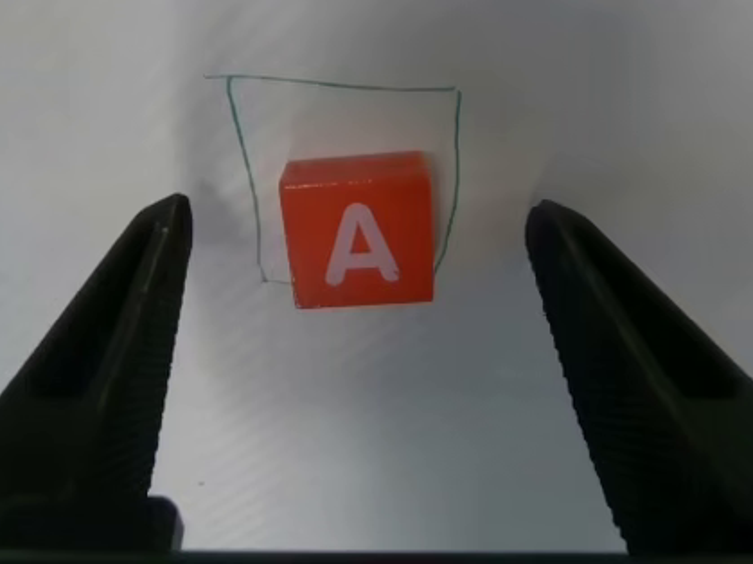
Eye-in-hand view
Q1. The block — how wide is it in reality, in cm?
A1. Around 3 centimeters, I'd say.

